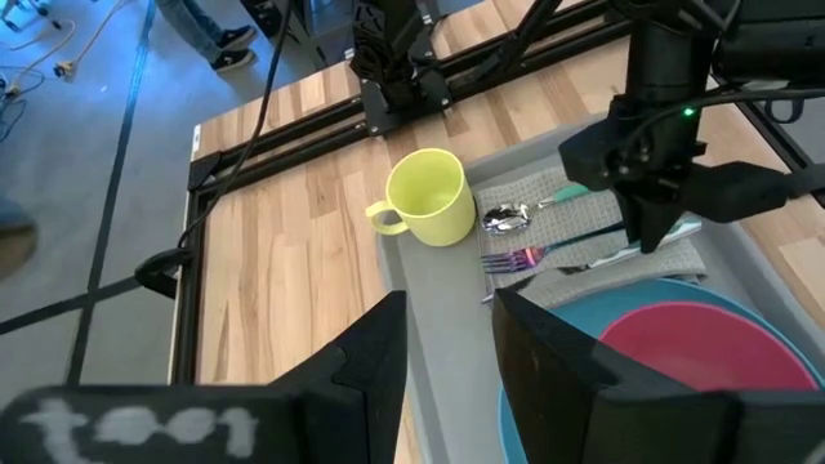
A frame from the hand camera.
How far forward of the tool tip is the spoon seen at <511, 221>, along the tool axis? Tell me briefly. 0.366 m ahead.
Is the fork seen at <524, 259> still farther away than 0.5 m along the line the tool tip is pointing? no
